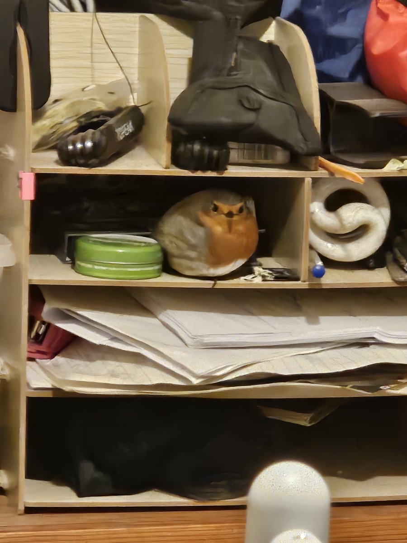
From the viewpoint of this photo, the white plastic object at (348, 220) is 90 cm away.
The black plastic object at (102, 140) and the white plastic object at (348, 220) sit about 22 cm from each other.
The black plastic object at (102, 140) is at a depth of 88 cm.
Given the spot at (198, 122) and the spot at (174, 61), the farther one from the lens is the spot at (174, 61).
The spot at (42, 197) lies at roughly 101 cm from the camera.
